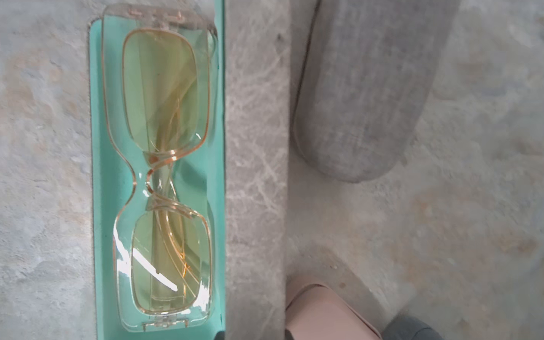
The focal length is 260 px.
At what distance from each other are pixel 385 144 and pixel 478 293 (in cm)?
12.4

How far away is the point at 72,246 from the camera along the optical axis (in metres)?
0.145

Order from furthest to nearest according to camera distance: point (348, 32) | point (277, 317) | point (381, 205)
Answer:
1. point (381, 205)
2. point (348, 32)
3. point (277, 317)

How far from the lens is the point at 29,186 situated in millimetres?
142

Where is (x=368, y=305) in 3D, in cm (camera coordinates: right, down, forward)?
(6.3, 8.5, 16.9)

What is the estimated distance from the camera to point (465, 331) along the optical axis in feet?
0.584

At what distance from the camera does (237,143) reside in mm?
66

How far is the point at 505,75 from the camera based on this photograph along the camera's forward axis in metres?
0.181

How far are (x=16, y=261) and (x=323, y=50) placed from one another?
21.0 centimetres

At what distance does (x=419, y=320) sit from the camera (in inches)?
6.84

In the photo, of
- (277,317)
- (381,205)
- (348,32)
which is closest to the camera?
(277,317)

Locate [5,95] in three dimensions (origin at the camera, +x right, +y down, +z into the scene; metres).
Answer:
(-0.155, -0.041, 0.141)

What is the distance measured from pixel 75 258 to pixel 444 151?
9.53 inches

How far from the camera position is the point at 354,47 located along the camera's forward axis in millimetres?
130

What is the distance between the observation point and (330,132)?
141mm

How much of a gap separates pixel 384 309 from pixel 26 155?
0.242 m

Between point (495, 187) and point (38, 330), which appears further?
point (495, 187)

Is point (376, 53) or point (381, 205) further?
point (381, 205)

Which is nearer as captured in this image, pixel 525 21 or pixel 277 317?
pixel 277 317

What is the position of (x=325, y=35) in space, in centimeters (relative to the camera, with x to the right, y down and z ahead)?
(2.6, -6.1, 13.4)

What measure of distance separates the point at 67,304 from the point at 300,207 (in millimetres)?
156

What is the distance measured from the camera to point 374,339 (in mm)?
143

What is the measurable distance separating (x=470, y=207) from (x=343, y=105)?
4.61 inches
